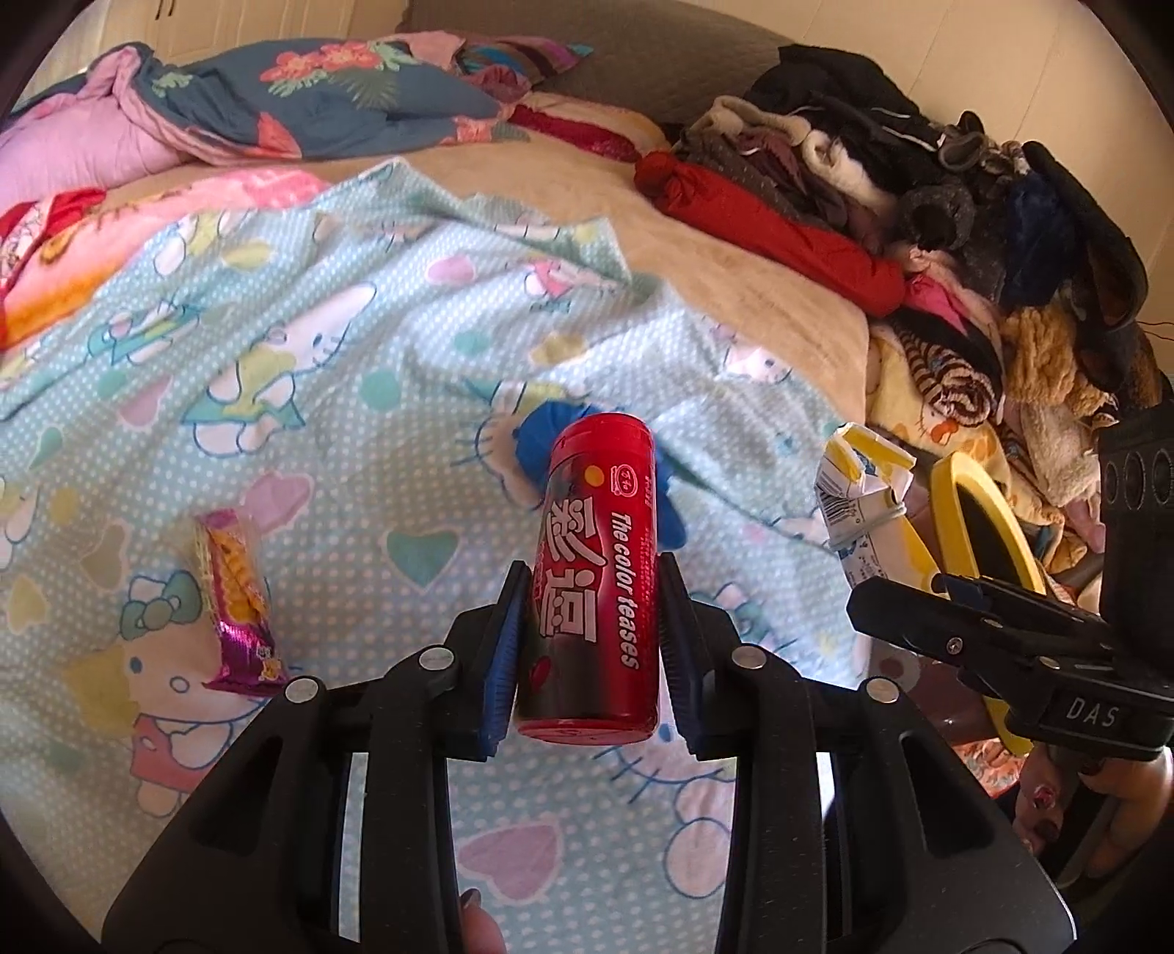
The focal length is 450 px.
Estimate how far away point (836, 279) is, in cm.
64.7
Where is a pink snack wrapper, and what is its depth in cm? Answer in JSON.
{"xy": [235, 602], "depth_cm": 10.6}
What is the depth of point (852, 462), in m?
0.150
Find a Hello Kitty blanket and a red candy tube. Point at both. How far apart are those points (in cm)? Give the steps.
Hello Kitty blanket: pixel (331, 382), depth: about 19.7 cm
Red candy tube: pixel (596, 580), depth: about 9.8 cm
Offset in the image plane: about 14.6 cm
Depth offset = 19.7 - 9.8 = 9.9 cm
Total distance = sqrt(offset in the image plane^2 + depth offset^2) = sqrt(14.6^2 + 9.9^2) = 17.6 cm
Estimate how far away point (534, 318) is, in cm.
28.2
